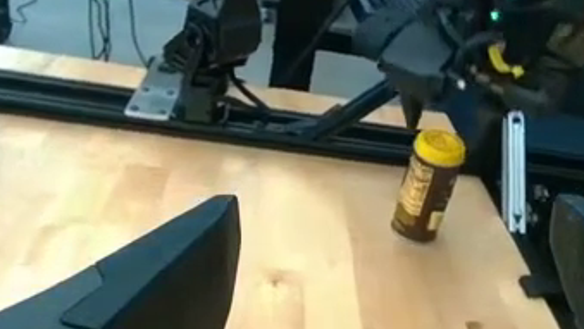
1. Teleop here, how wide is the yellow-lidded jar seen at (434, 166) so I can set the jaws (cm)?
Around 4.8cm, I'd say.
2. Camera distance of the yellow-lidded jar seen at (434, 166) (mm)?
Around 530mm.
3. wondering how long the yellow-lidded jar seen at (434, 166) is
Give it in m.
Somewhere around 0.114m.
